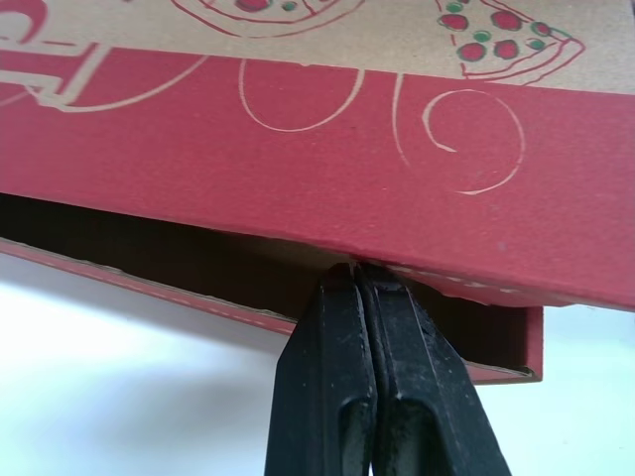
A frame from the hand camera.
Distance of the point at (x=294, y=126) from the lens? No need to be exact.
Answer: 9 centimetres
Which is farther out, the point at (x=413, y=387) or the point at (x=203, y=448)?
Answer: the point at (x=203, y=448)
Distance of the point at (x=100, y=154) from the lens? No need to be exact.
Answer: 9 centimetres
delta depth the point at (x=193, y=53) vs the point at (x=357, y=305)? No need to be exact.
Answer: 3 centimetres
How far is the point at (x=357, y=305) away from the point at (x=100, y=154)? No need to be exact.
Answer: 7 centimetres
